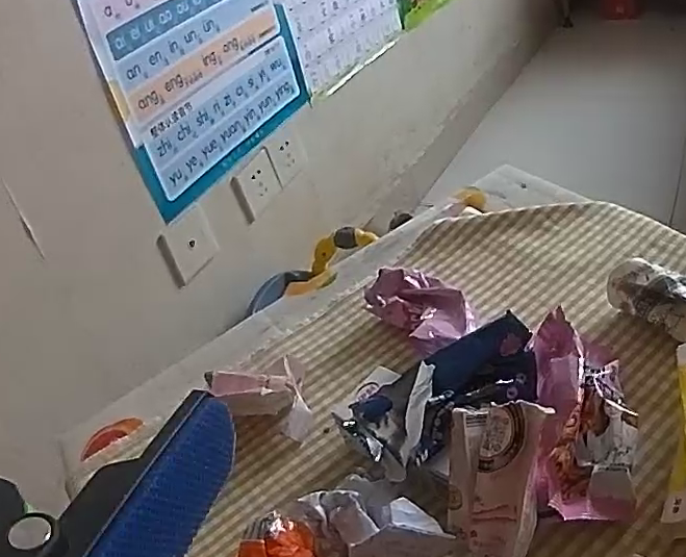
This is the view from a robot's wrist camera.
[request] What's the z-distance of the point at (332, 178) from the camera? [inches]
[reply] about 49in
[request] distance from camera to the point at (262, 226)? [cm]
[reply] about 109cm
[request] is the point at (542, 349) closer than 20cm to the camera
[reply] no
